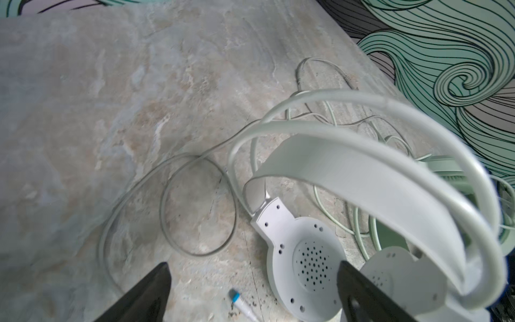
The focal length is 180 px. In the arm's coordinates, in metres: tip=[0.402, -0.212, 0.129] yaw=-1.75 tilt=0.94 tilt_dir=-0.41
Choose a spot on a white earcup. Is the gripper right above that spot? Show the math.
White earcup: at (309, 259)
Where the gripper would land: (219, 264)
Error right in the image ≈ 0.096 m
Error up in the image ≈ 0.003 m
Image right, in the arm's axes = (cos(yaw), sin(yaw)) = (cos(-1.75), sin(-1.75)) = (-0.178, -0.984)
Image up, in the arm's axes = (-sin(yaw), cos(yaw)) = (0.984, -0.178)
Move = error right × image right + error up × image up = 0.096 × (-0.178, -0.984) + 0.003 × (0.984, -0.178) = (-0.014, -0.095) m
Goal = tip + move = (0.402, -0.212) + (-0.014, -0.095) = (0.388, -0.307) m
Length of the move = √((-0.014)² + (-0.095)²) = 0.096 m
Lined up (within 0.02 m)? 0.096 ≥ 0.02, so no
